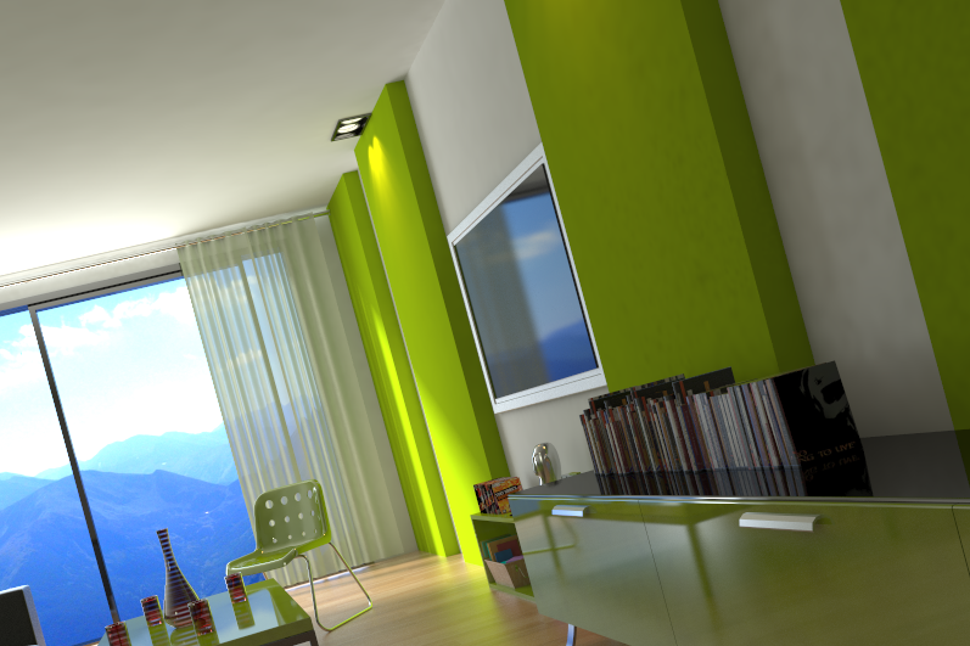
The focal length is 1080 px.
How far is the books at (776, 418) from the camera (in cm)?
238.6
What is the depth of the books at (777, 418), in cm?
235.1
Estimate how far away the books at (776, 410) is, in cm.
231.2
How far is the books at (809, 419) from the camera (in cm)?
228.2
